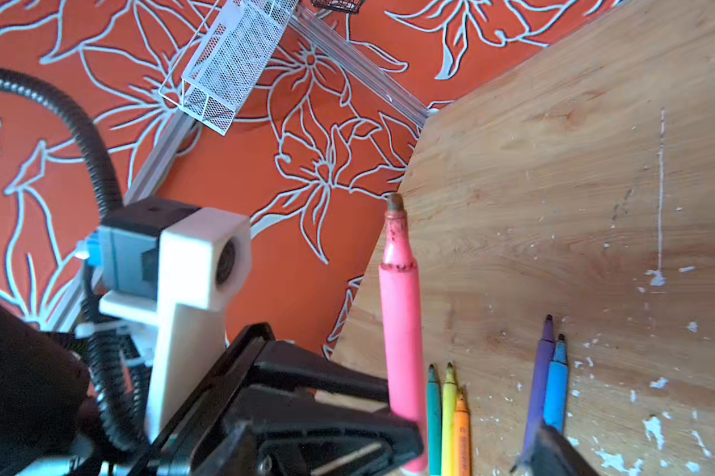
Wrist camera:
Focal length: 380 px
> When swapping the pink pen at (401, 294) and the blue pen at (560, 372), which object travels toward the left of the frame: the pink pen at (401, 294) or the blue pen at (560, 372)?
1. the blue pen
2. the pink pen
1
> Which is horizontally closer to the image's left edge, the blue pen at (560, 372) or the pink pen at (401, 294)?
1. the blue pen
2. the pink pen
2
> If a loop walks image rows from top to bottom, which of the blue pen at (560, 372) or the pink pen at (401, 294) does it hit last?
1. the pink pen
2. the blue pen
2
